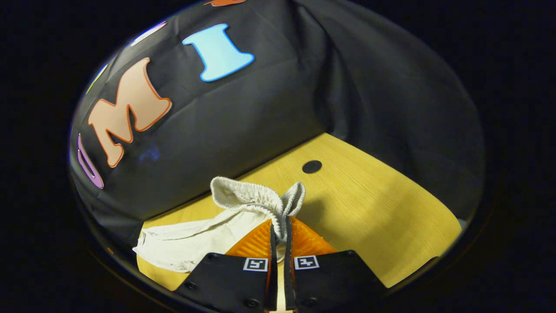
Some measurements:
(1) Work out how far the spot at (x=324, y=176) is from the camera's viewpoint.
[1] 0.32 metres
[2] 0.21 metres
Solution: [1]
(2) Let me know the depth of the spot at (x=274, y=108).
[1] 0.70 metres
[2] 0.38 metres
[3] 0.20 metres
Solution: [2]
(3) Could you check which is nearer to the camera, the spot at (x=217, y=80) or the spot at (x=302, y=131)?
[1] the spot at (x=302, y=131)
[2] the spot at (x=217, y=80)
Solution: [2]
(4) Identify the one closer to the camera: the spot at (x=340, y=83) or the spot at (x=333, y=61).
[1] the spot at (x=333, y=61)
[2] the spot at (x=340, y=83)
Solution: [1]
